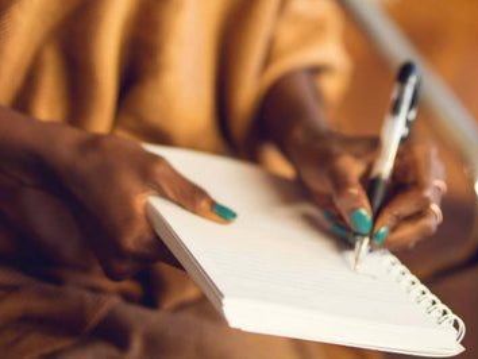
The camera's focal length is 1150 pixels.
the pen at [389, 145] len - 14.2 centimeters
the pen at [389, 145] width (real) - 1.1 centimeters
required jaw opening for the spiral binding - 1.1 centimeters
